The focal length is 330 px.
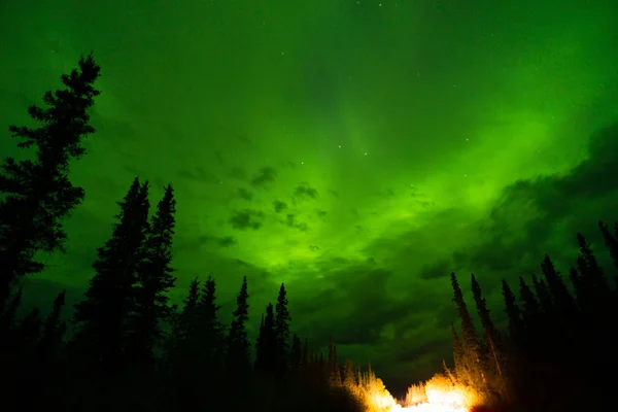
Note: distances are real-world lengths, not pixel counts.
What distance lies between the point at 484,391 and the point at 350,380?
17.8 meters

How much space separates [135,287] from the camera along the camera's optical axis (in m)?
22.5

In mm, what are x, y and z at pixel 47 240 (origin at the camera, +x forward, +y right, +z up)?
(15742, -12625, -1668)

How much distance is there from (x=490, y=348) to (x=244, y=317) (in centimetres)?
4090

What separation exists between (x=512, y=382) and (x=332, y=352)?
39.2 m

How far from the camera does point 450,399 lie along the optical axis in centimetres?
5544

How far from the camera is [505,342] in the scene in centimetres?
6209

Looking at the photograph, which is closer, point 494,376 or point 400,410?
point 494,376

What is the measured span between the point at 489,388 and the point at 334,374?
20.1 meters

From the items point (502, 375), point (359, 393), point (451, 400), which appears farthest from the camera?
point (451, 400)

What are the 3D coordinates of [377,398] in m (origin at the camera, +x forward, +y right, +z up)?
(53.78, 11.31, -31.73)

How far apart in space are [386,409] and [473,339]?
21.8 metres

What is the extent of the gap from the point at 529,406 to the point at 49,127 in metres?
37.9

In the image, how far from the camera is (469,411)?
39.0m

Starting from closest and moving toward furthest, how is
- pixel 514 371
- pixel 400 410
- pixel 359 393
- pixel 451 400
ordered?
pixel 514 371, pixel 359 393, pixel 451 400, pixel 400 410

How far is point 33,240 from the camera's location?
50.7ft

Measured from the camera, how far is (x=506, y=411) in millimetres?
28469

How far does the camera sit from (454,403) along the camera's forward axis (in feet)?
169

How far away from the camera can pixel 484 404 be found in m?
34.4

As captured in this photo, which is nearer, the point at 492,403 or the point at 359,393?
the point at 492,403

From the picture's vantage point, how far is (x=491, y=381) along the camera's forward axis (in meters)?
36.9

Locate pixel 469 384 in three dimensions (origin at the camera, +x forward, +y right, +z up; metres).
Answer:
(45.25, 22.26, -24.84)

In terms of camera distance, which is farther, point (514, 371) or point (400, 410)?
point (400, 410)
